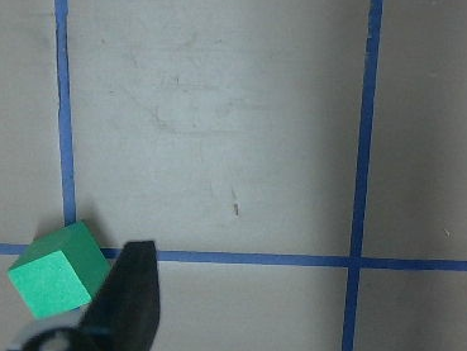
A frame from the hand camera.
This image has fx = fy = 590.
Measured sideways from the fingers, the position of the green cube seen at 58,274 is 19.4cm to the left.
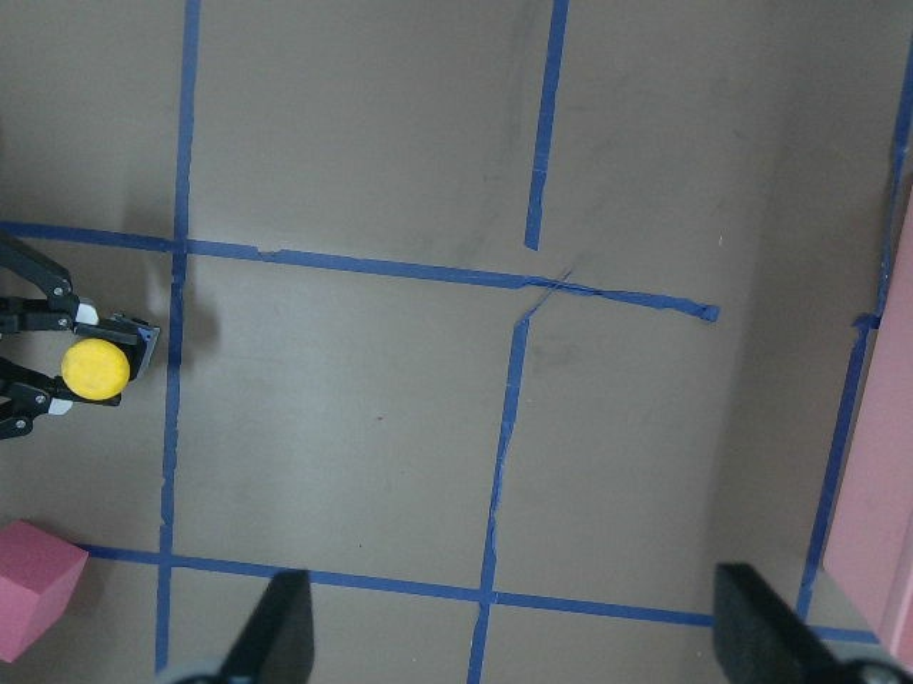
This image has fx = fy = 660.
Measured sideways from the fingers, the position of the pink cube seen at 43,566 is 30.9cm to the left.
